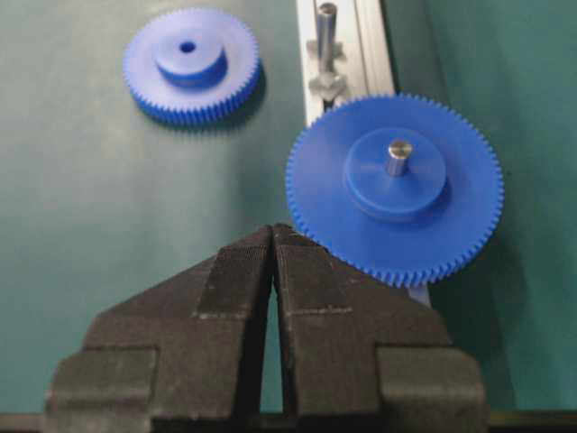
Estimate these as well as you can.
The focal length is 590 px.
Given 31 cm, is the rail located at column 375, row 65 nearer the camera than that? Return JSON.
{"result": false}
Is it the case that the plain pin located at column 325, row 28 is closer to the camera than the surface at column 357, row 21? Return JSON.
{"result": true}
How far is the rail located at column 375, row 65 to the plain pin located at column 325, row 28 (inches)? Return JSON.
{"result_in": 2.6}
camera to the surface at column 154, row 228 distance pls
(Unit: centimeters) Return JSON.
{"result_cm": 37.5}
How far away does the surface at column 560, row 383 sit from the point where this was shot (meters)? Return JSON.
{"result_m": 0.321}
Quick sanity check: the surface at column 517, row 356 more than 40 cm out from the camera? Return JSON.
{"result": false}
